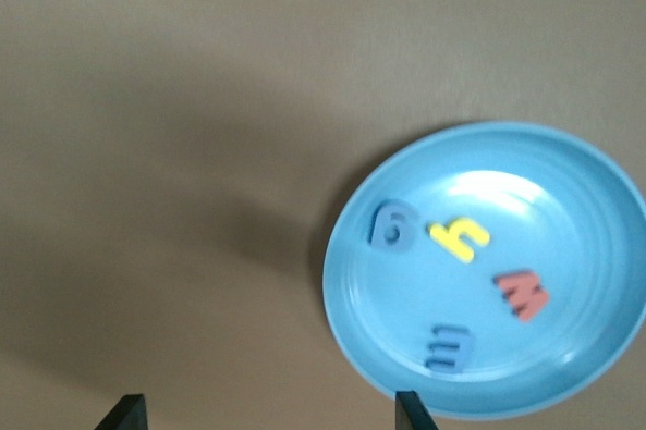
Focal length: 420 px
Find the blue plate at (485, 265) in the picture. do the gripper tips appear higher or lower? lower
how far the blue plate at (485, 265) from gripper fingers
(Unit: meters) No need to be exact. 0.18 meters
